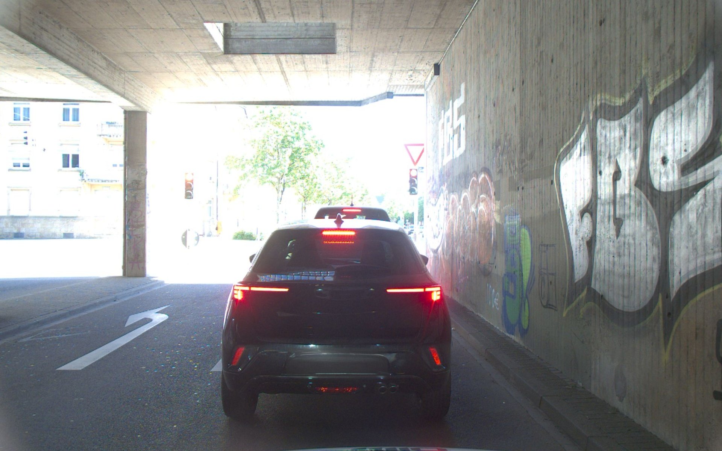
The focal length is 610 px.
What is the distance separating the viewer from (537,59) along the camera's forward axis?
6.92 metres

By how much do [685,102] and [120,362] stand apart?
5.88m

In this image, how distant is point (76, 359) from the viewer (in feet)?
22.0

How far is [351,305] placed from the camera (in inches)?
168

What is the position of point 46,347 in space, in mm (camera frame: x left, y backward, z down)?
(3853, -7297, 1441)

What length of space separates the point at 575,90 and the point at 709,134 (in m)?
2.18

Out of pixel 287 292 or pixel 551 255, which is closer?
pixel 287 292

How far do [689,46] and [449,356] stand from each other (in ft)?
8.36

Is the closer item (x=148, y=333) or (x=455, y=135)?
(x=148, y=333)

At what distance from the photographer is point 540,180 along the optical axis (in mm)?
6805

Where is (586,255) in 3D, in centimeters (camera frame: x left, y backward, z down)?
(-200, -554, 29)

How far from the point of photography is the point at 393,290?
14.0ft

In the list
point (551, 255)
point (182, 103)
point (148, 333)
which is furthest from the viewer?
point (182, 103)

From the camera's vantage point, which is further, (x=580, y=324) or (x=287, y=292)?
(x=580, y=324)

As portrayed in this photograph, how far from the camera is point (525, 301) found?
7.40m

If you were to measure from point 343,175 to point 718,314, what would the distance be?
2925 inches

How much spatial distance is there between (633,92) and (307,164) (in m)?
52.2

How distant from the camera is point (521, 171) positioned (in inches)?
294

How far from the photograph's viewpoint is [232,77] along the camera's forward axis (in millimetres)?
14523

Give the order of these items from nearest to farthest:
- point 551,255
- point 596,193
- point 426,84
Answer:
point 596,193, point 551,255, point 426,84

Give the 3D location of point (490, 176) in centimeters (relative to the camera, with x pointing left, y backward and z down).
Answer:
(-185, -906, -64)

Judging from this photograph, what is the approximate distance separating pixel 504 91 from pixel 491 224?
1886 mm

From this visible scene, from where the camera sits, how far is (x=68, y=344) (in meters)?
7.56
